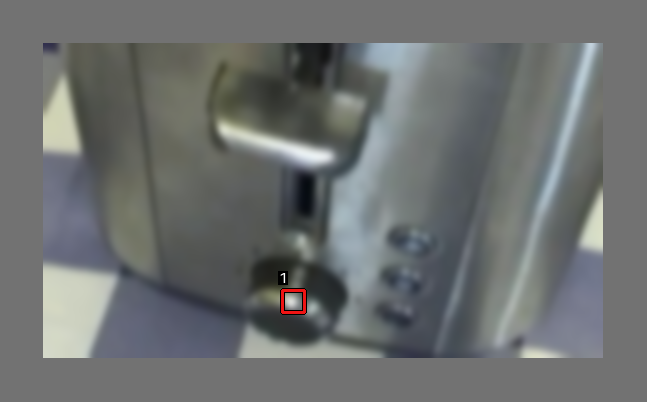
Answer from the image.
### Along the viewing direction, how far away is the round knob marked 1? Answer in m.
0.243 m.

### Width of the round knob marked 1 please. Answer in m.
0.025 m.

